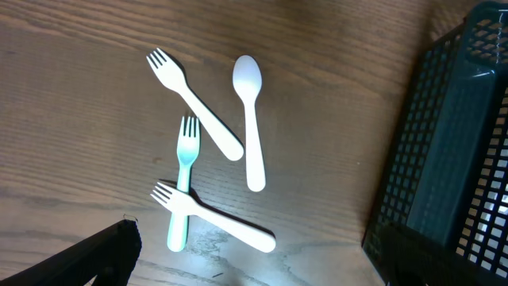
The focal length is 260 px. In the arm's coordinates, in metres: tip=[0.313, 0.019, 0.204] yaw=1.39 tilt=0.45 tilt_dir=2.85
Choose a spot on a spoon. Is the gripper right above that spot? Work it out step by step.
Spoon: pixel (248, 82)
Where the gripper would land: (245, 169)
Gap right in the picture ≈ 0.003 m
Gap up in the picture ≈ 0.102 m
Picture right, in the arm's axes = (cos(yaw), sin(yaw)) = (cos(1.39), sin(1.39)) = (0.180, 0.984)
Picture up, in the arm's axes = (-sin(yaw), cos(yaw)) = (-0.984, 0.180)
Move = gap right * picture right + gap up * picture up = 0.003 * (0.180, 0.984) + 0.102 * (-0.984, 0.180) = (-0.100, 0.021) m
Target = tip + move = (0.313, 0.019) + (-0.100, 0.021) = (0.213, 0.040) m
Length of the move = sqrt((-0.100)^2 + 0.021^2) = 0.102 m
Lined up (within 0.02 m)? 0.102 >= 0.02, so no
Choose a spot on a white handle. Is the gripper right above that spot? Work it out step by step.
White handle: pixel (259, 239)
Where the gripper would land: (245, 169)
Gap right in the picture ≈ 0.019 m
Gap up in the picture ≈ -0.085 m
Picture right, in the arm's axes = (cos(yaw), sin(yaw)) = (cos(1.39), sin(1.39)) = (0.180, 0.984)
Picture up, in the arm's axes = (-sin(yaw), cos(yaw)) = (-0.984, 0.180)
Move = gap right * picture right + gap up * picture up = 0.019 * (0.180, 0.984) + (-0.085) * (-0.984, 0.180) = (0.087, 0.003) m
Target = tip + move = (0.313, 0.019) + (0.087, 0.003) = (0.400, 0.022) m
Length of the move = sqrt(0.087^2 + 0.003^2) = 0.087 m
Lined up (within 0.02 m)? 0.087 >= 0.02, so no
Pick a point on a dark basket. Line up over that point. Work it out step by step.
Dark basket: pixel (441, 198)
Where the gripper would land: (245, 169)
Gap right in the picture ≈ 0.244 m
Gap up in the picture ≈ -0.035 m
Picture right, in the arm's axes = (cos(yaw), sin(yaw)) = (cos(1.39), sin(1.39)) = (0.180, 0.984)
Picture up, in the arm's axes = (-sin(yaw), cos(yaw)) = (-0.984, 0.180)
Move = gap right * picture right + gap up * picture up = 0.244 * (0.180, 0.984) + (-0.035) * (-0.984, 0.180) = (0.078, 0.234) m
Target = tip + move = (0.313, 0.019) + (0.078, 0.234) = (0.391, 0.253) m
Length of the move = sqrt(0.078^2 + 0.234^2) = 0.247 m
Lined up to begin with (within 0.02 m)? 0.247 >= 0.02, so no
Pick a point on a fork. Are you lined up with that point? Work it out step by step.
Fork: pixel (168, 71)
Where the gripper would land: (245, 169)
Gap right in the picture ≈ -0.089 m
Gap up in the picture ≈ 0.112 m
Picture right, in the arm's axes = (cos(yaw), sin(yaw)) = (cos(1.39), sin(1.39)) = (0.180, 0.984)
Picture up, in the arm's axes = (-sin(yaw), cos(yaw)) = (-0.984, 0.180)
Move = gap right * picture right + gap up * picture up = -0.089 * (0.180, 0.984) + 0.112 * (-0.984, 0.180) = (-0.126, -0.067) m
Target = tip + move = (0.313, 0.019) + (-0.126, -0.067) = (0.187, -0.048) m
Length of the move = sqrt((-0.126)^2 + (-0.067)^2) = 0.143 m
Lined up (within 0.02 m)? 0.143 >= 0.02, so no
